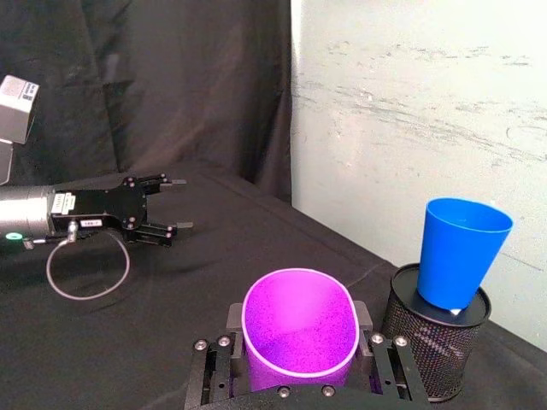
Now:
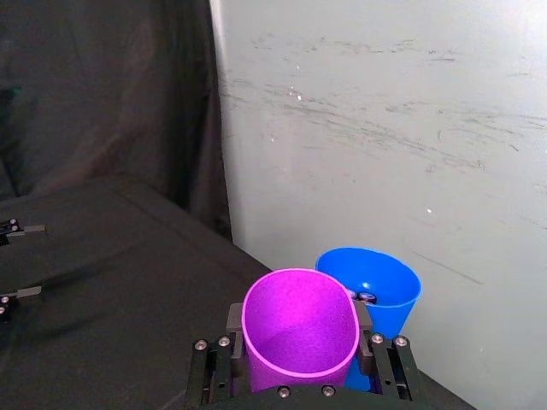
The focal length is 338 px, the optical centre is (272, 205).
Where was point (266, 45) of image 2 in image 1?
[341, 51]
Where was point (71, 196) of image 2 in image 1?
[164, 174]
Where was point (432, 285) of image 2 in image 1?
[490, 272]
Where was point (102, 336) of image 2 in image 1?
[220, 274]
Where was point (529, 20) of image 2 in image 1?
out of view
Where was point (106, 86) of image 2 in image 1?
[199, 82]
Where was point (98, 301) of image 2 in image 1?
[209, 251]
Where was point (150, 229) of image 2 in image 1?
[239, 203]
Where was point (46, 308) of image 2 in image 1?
[169, 252]
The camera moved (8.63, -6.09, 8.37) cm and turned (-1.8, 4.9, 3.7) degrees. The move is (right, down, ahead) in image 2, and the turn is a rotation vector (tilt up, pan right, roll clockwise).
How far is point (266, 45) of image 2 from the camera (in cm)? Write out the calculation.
In image 1: (341, 51)
Lens distortion: small
Corrected for the turn = (341, 51) rotated by (1.8, -4.9, -3.7) degrees = (302, 37)
Shift in x = 302 - 266 = 36 px
Pixels from centre = 302 - 272 = 30 px
Depth = (focal length × move right - pixels from centre × move ahead) / shift = (338 × 8.63 - 30 × 8.37) / 36 = (2916.94 - 251.1) / 36 = 2665.84 / 36 = 74.1 cm
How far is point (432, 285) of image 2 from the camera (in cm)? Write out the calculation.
In image 1: (490, 272)
Lens distortion: small
Corrected for the turn = (490, 272) rotated by (1.8, -4.9, -3.7) degrees = (453, 246)
Shift in y = 246 - 285 = -39 px
Pixels from centre = 246 - 205 = 41 px
Depth = (focal length × move down - pixels from centre × move ahead) / shift = (338 × (-6.09) - 41 × 8.37) / (-39) = (-2058.42 - 343.17) / (-39) = -2401.59 / (-39) = 61.6 cm
